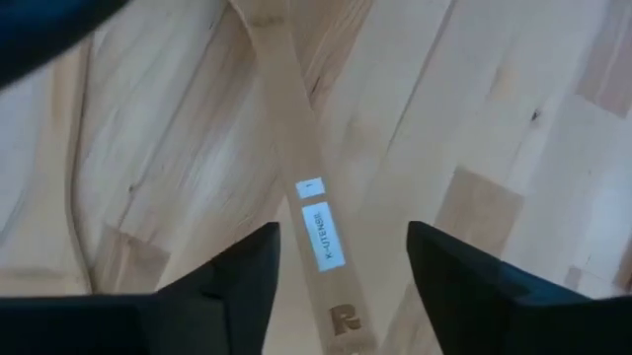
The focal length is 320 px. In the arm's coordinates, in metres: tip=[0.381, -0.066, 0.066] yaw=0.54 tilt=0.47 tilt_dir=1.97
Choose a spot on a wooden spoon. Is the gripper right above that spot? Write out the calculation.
Wooden spoon: pixel (42, 267)
Where the gripper would land: (327, 228)
Gap right in the picture ≈ -0.156 m
Gap up in the picture ≈ -0.021 m
Picture right, in the arm's axes = (cos(yaw), sin(yaw)) = (cos(0.54), sin(0.54)) = (0.858, 0.514)
Picture up, in the arm's axes = (-sin(yaw), cos(yaw)) = (-0.514, 0.858)
Move = gap right · picture right + gap up · picture up = -0.156 · (0.858, 0.514) + (-0.021) · (-0.514, 0.858) = (-0.123, -0.098) m
Goal = tip + move = (0.381, -0.066) + (-0.123, -0.098) = (0.258, -0.164) m
Distance to move = √((-0.123)² + (-0.098)²) = 0.157 m
Lined up (within 0.02 m)? 0.157 ≥ 0.02, so no
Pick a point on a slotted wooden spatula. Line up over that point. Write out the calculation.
Slotted wooden spatula: pixel (339, 305)
Where the gripper would land: (327, 228)
Gap right in the picture ≈ 0.007 m
Gap up in the picture ≈ -0.044 m
Picture right, in the arm's axes = (cos(yaw), sin(yaw)) = (cos(0.54), sin(0.54)) = (0.858, 0.514)
Picture up, in the arm's axes = (-sin(yaw), cos(yaw)) = (-0.514, 0.858)
Move = gap right · picture right + gap up · picture up = 0.007 · (0.858, 0.514) + (-0.044) · (-0.514, 0.858) = (0.029, -0.034) m
Goal = tip + move = (0.381, -0.066) + (0.029, -0.034) = (0.410, -0.100) m
Distance to move = √(0.029² + (-0.034)²) = 0.045 m
Lined up already (within 0.02 m)? 0.045 ≥ 0.02, so no
